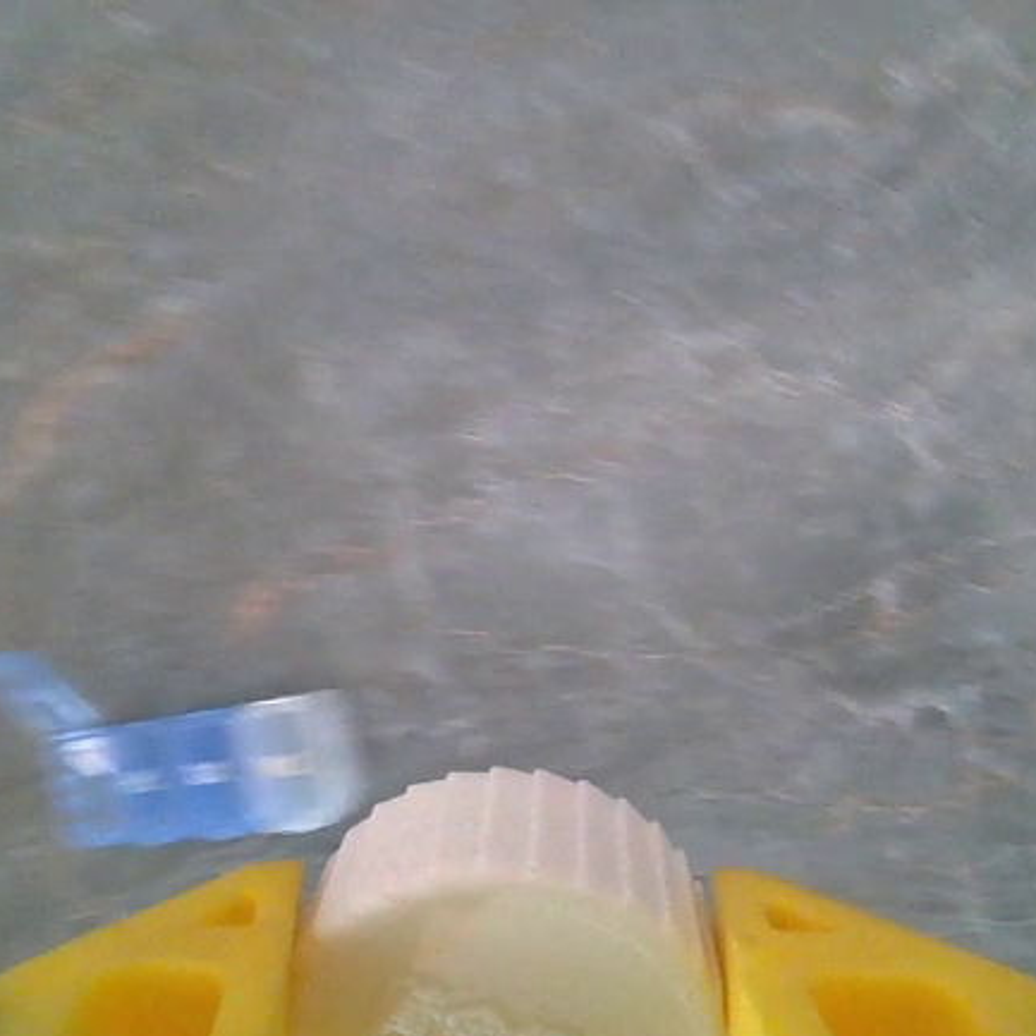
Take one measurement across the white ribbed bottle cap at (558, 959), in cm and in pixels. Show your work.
Actual size ≈ 3.4 cm
Endpoints: (297, 959), (711, 959)
Size in the image = 711 − 297 = 414 px
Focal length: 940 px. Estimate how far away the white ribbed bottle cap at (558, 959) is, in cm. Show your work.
Depth = focal length × actual size ÷ size in the image = 940 × 3.4 ÷ 414 = 7.7 cm
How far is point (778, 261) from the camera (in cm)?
23.9
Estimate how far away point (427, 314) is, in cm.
27.8
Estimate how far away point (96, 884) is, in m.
0.35
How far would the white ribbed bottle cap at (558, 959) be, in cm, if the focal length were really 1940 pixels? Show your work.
Depth = focal length × actual size ÷ size in the image = 1940 × 3.4 ÷ 414 = 15.9 cm
